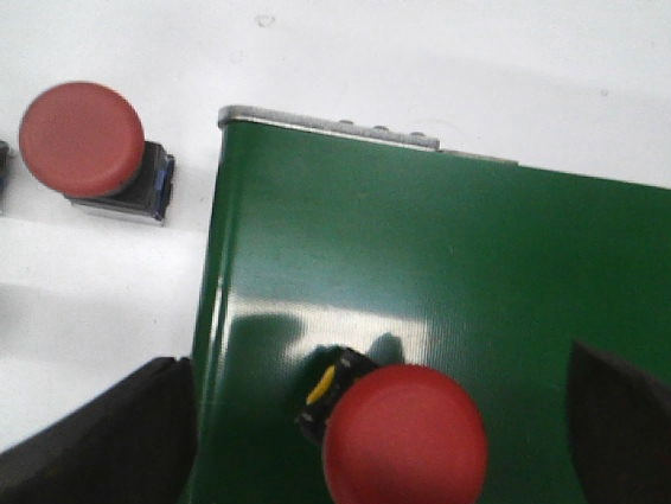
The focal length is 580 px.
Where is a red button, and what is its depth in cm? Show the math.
Position in the image: (404, 451)
Endpoints: (323, 453), (486, 453)
Apparent size = 486 - 323 = 163 px
Actual size ≈ 3.9 cm
Depth = focal length × actual size / apparent size = 580 × 3.9 / 163 = 13.9 cm
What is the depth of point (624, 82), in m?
0.318
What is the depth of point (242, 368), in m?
0.198
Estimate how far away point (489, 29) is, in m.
0.307
